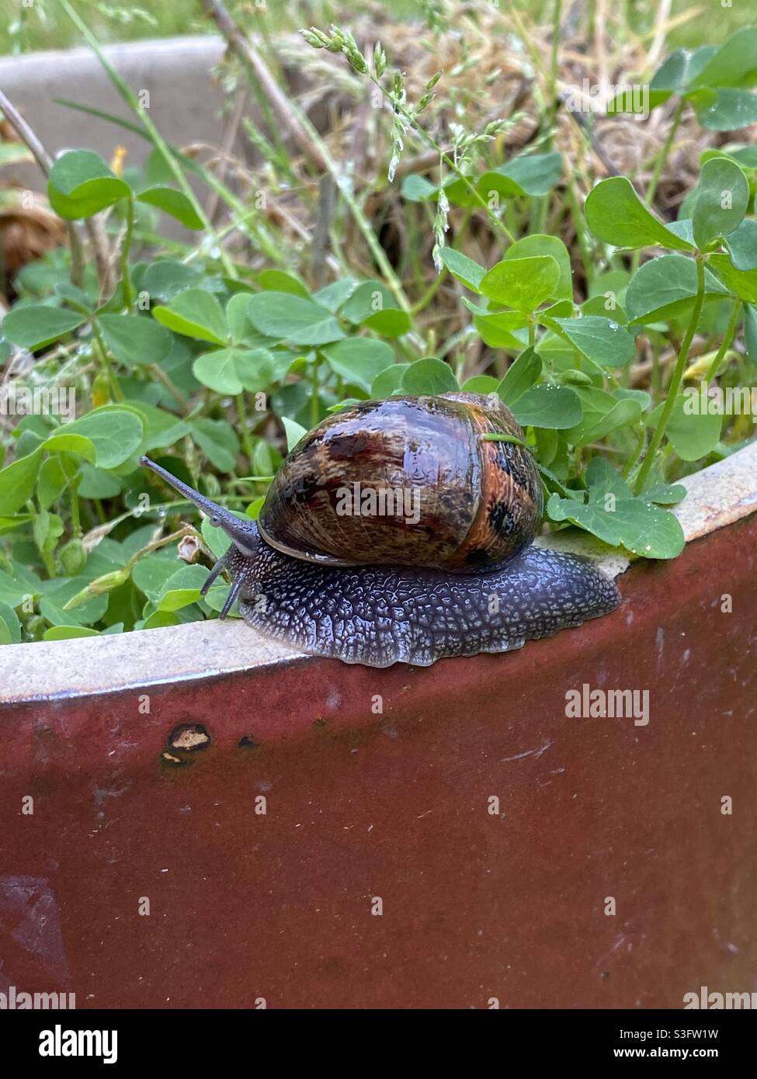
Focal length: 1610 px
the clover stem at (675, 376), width Roughly 0.1 cm.
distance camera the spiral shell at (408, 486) The camera is 18.2 cm from the spiral shell at (408, 486).
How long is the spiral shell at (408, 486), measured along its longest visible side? 3.1 cm.
